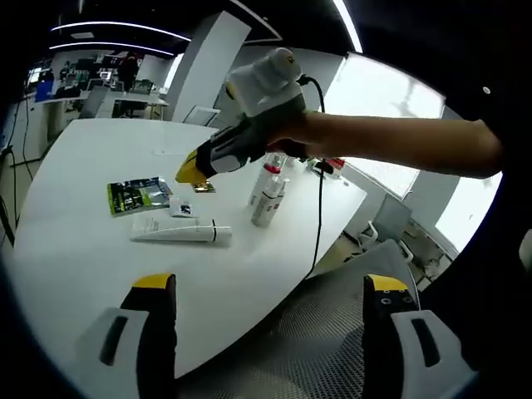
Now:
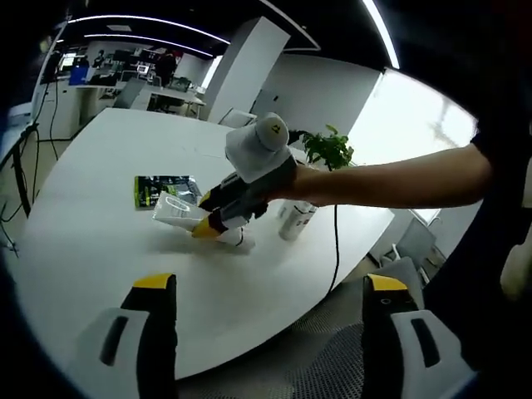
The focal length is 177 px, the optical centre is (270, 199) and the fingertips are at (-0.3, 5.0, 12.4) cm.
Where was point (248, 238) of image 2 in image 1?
[221, 231]
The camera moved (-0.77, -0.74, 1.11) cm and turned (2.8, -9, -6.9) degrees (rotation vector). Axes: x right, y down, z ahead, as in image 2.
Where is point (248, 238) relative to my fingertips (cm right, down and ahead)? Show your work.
Match in image 1: (221, 231)
Lens distortion: small
Corrected for the turn = (221, 231) rotated by (-2.8, 9, 6.9) degrees = (246, 234)
Shift in y = 234 − 238 = -4 px, too small to triangulate
Depth ≈ 32.0 cm
Right of the camera ≈ -4.1 cm
Down from the camera ≈ 7.2 cm
Offset = (right, down, depth) − fingertips = (-4.1, 7.2, 32.0) − (-0.3, 5.0, 12.4) = (-3.8, 2.2, 19.6) cm
Would the fingertips close on that exact spot? no
